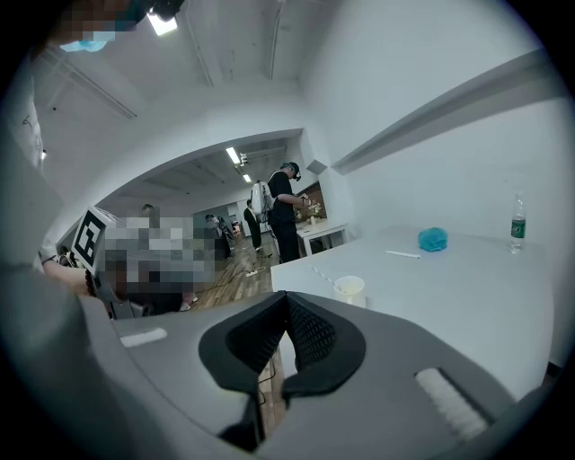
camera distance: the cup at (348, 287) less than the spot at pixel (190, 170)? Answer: yep
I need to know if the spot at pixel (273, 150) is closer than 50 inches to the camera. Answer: nope
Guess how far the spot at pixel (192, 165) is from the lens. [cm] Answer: Approximately 367.1 centimetres.
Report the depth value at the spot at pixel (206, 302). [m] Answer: I'd estimate 1.726 metres.
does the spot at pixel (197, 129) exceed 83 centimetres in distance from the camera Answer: yep
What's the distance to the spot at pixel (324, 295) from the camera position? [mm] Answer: About 435 millimetres from the camera.
